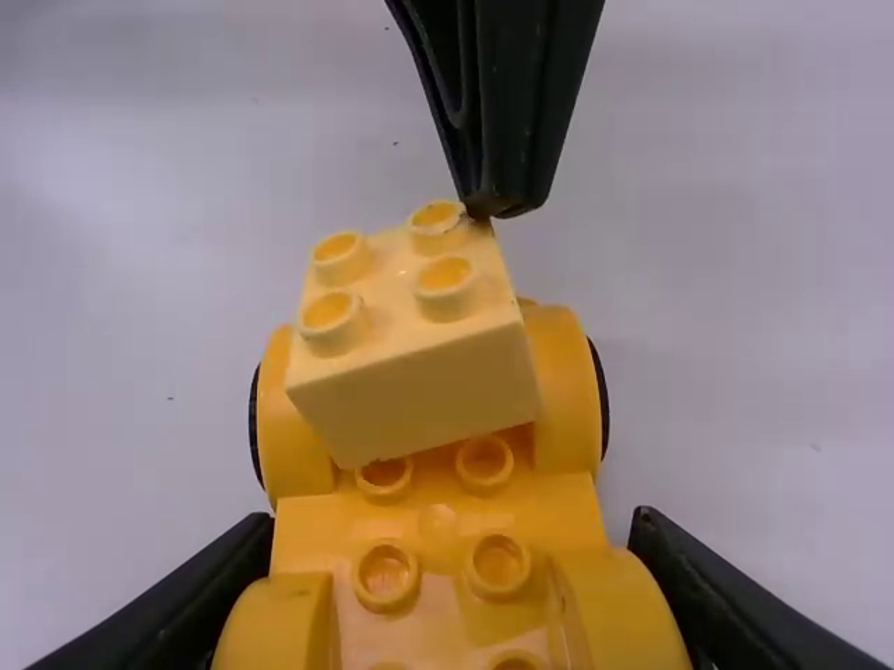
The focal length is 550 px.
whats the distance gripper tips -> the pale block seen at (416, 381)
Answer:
0.036 m
